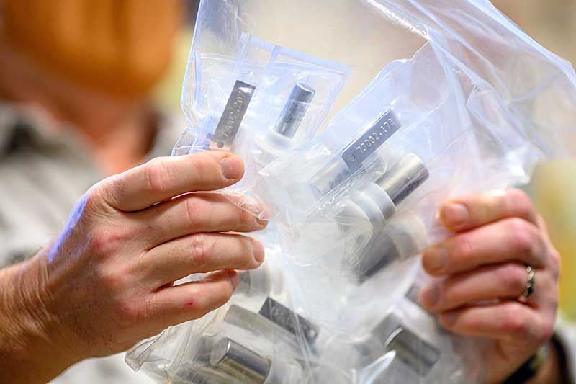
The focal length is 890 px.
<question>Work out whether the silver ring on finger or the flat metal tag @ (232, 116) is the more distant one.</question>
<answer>silver ring on finger</answer>
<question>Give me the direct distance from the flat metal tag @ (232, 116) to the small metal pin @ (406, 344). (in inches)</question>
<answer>6.9</answer>
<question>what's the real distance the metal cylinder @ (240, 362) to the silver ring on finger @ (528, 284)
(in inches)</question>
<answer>7.6</answer>
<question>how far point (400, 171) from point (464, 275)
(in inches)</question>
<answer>4.3</answer>
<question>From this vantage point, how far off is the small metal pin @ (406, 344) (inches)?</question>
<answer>20.4</answer>
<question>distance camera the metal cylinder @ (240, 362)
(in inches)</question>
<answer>18.2</answer>
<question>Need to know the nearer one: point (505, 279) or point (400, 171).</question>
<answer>point (400, 171)</answer>
